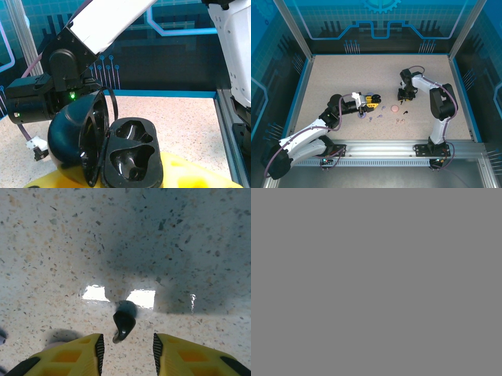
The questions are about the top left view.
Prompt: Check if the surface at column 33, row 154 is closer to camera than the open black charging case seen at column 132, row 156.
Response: no

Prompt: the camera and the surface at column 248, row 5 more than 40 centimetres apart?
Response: no

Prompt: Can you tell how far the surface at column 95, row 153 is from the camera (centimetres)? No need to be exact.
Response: I'd estimate 7 centimetres.

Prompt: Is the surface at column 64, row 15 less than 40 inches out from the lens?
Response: yes

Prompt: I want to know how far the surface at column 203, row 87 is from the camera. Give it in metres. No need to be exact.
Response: Roughly 0.72 metres from the viewpoint.

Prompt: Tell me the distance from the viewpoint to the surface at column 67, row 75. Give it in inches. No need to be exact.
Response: 10 inches from the camera.

